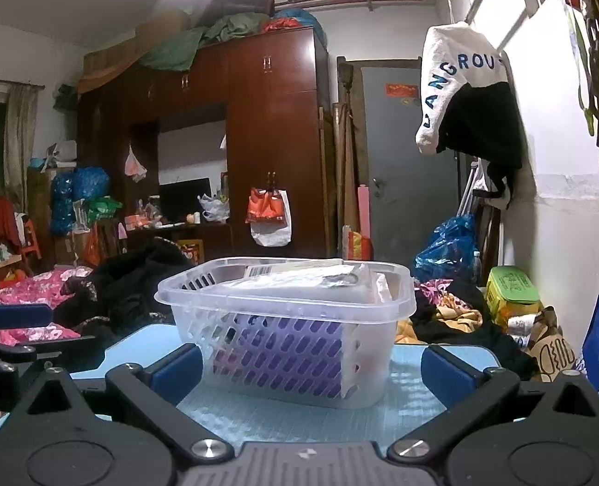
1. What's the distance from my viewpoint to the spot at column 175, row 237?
Roughly 301.1 centimeters.
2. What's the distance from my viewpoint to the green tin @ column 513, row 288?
Roughly 108.2 centimeters.
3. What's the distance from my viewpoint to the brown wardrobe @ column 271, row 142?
Roughly 262.1 centimeters.
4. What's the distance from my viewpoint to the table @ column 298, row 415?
Roughly 33.4 centimeters.
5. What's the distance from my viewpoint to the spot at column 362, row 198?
Roughly 285.1 centimeters.
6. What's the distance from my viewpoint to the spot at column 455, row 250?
Roughly 157.7 centimeters.
